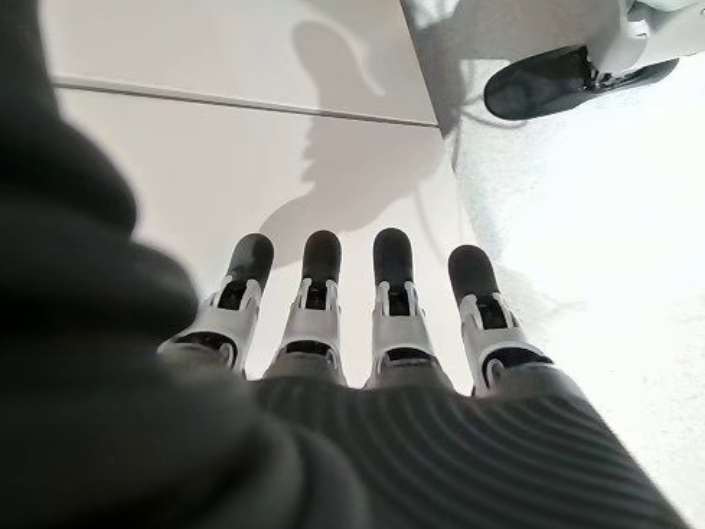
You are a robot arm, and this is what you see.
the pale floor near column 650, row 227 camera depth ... 0.474 metres
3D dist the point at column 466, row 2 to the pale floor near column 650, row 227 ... 0.318 metres
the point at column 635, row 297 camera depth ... 0.495 metres
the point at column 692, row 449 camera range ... 0.503 metres
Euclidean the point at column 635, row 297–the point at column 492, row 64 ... 0.307 metres
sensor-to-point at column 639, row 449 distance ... 0.526 metres
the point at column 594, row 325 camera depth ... 0.519 metres
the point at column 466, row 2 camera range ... 0.483 metres
